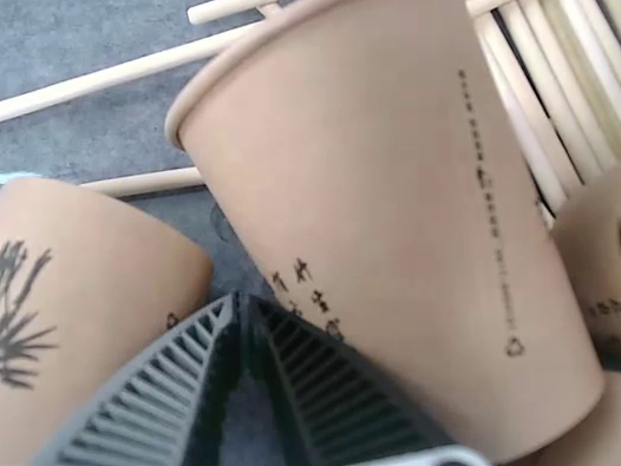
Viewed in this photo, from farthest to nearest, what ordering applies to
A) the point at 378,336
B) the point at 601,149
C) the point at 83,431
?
the point at 601,149
the point at 378,336
the point at 83,431

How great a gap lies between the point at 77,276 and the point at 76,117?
78mm

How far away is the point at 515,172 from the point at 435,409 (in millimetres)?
48

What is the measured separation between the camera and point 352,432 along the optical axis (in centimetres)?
8.3

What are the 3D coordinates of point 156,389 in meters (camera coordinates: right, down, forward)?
(-0.026, 0.027, 0.090)

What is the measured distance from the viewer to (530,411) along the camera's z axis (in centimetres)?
9.7

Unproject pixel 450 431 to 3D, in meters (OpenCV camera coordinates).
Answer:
(0.025, 0.036, 0.099)

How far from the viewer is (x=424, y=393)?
0.100 m

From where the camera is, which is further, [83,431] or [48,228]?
[48,228]

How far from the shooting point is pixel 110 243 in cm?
11.0

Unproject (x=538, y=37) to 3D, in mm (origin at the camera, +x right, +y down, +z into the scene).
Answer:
(73, -63, 175)

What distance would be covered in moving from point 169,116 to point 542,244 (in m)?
0.081

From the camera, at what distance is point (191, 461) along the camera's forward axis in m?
0.080

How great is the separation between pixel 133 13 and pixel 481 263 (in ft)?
0.461

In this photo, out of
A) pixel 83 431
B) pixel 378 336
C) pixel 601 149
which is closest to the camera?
pixel 83 431

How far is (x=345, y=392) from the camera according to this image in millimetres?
91

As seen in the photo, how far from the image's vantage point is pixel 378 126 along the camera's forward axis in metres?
0.096

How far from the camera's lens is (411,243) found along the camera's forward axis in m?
0.098

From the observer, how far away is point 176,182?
0.519 feet

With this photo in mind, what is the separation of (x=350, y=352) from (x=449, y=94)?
0.052m

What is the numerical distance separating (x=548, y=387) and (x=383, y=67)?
6.4cm

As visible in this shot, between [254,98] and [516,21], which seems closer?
[254,98]
